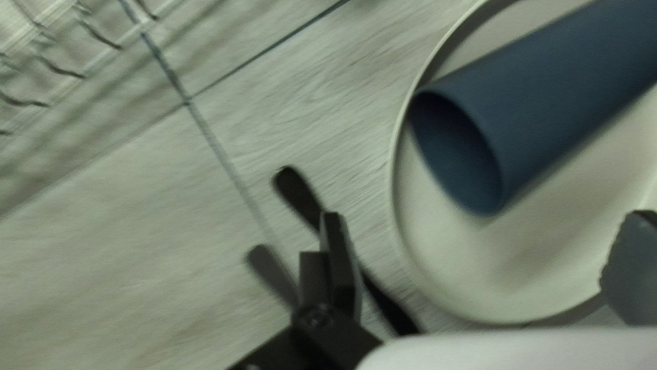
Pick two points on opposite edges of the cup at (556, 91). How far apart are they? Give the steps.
Physical size: about 7.7 cm
Edge pixels: (515, 40), (590, 133)
Size in the image = sqrt((590 - 515)^2 + (133 - 40)^2) = 119 px
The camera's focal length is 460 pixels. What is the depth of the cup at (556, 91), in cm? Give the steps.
Distance = focal length * physical size / size in the image = 460 * 7.7 / 119 = 29.8 cm
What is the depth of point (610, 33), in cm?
29.6
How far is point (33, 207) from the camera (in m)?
0.297
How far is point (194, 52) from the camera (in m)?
0.287
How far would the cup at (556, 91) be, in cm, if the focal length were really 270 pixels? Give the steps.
Distance = focal length * physical size / size in the image = 270 * 7.7 / 119 = 17.5 cm
